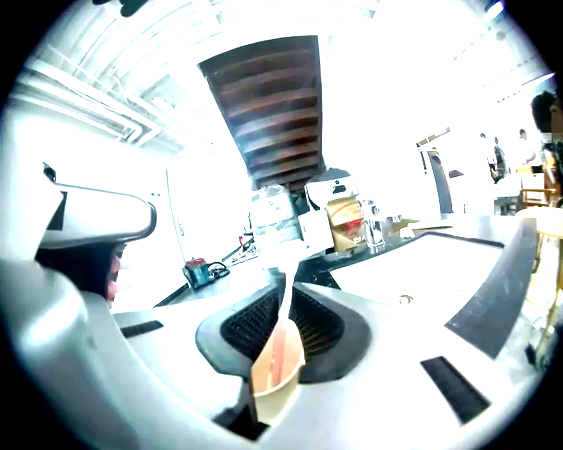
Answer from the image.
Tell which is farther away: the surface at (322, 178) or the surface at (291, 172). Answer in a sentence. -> Of the surface at (322, 178) and the surface at (291, 172), the one farther from the camera is the surface at (291, 172).
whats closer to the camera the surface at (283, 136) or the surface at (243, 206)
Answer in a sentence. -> Depth-wise, of the surface at (283, 136) and the surface at (243, 206), the nearer is the surface at (283, 136).
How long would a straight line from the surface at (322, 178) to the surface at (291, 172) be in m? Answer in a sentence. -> As the crow flies, the surface at (322, 178) to the surface at (291, 172) is 1.23 m.
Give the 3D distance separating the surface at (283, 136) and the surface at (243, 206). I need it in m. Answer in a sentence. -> The direct distance between the surface at (283, 136) and the surface at (243, 206) works out to 3.71 m.
